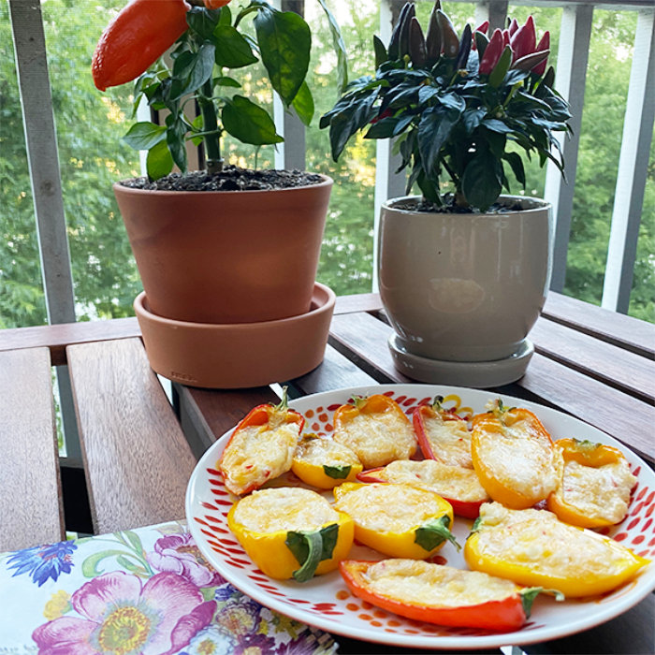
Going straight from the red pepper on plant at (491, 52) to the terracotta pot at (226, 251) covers 21.4 cm.
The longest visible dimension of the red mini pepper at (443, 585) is 9.7 cm.
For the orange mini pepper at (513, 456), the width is 4.3 cm.
